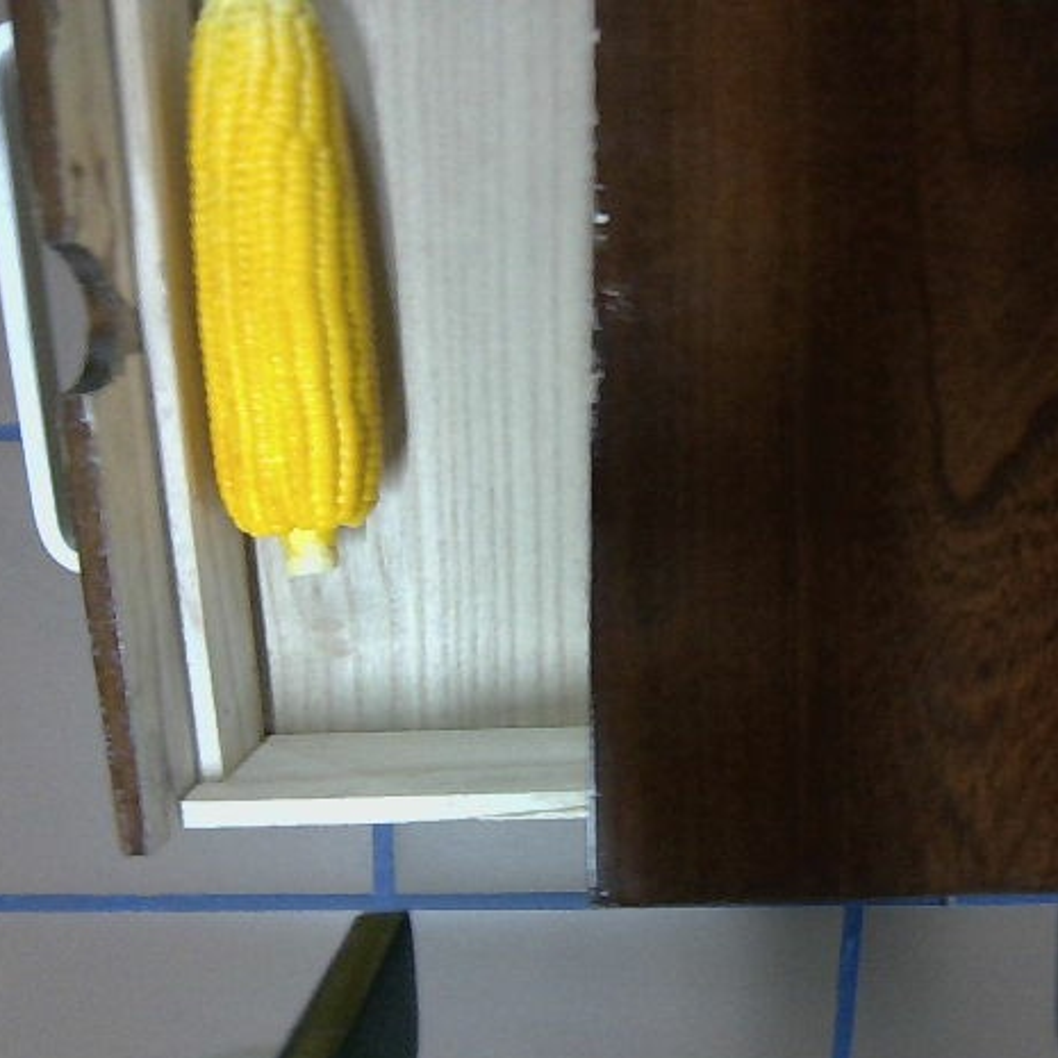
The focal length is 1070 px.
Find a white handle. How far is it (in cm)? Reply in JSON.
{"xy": [10, 210], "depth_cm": 44.7}
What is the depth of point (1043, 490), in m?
0.28
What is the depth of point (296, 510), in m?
0.33
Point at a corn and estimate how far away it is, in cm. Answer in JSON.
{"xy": [292, 392], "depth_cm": 31.2}
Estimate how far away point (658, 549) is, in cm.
27.4
